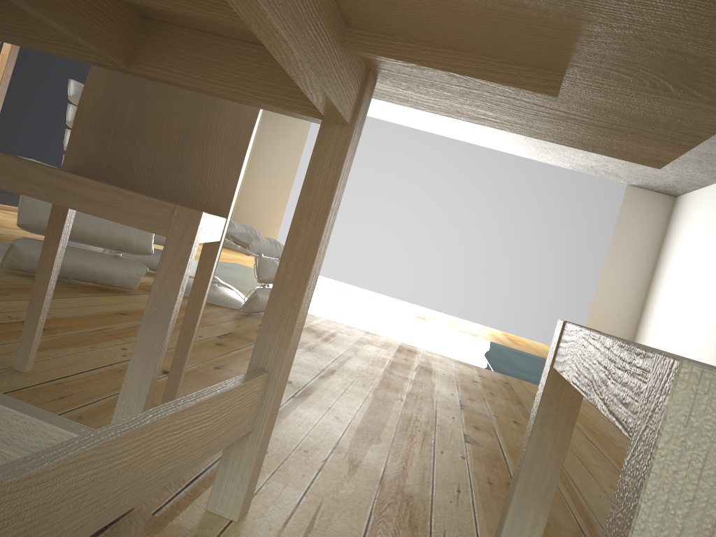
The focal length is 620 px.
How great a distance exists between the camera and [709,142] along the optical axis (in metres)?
5.97

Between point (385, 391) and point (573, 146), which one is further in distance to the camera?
point (385, 391)

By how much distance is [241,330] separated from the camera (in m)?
2.61

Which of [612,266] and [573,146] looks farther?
[612,266]

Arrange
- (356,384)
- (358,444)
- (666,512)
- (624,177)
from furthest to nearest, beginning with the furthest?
(624,177), (356,384), (358,444), (666,512)

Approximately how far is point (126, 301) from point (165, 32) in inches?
66.3

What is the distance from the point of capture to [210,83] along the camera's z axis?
1.00 meters

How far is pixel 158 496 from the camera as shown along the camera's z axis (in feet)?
3.12

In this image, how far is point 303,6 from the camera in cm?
63

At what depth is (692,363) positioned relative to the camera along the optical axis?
289 mm

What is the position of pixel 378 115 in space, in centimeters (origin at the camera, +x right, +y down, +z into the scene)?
(30, -192, 889)

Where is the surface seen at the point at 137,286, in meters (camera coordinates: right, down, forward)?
(-0.97, 0.16, 2.73)

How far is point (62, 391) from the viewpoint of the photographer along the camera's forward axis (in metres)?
1.27

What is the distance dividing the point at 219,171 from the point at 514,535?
907 mm

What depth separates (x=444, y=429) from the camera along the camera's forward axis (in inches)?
75.8

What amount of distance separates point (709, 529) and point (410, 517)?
0.95m

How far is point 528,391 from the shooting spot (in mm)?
3346

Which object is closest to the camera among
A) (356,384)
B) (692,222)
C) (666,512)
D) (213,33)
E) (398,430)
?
(666,512)

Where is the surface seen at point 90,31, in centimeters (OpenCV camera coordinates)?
(-40, -32, 92)

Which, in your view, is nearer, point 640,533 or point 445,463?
point 640,533

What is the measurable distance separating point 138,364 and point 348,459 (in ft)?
2.12

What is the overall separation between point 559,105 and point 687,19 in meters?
0.32

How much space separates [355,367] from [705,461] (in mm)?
2293
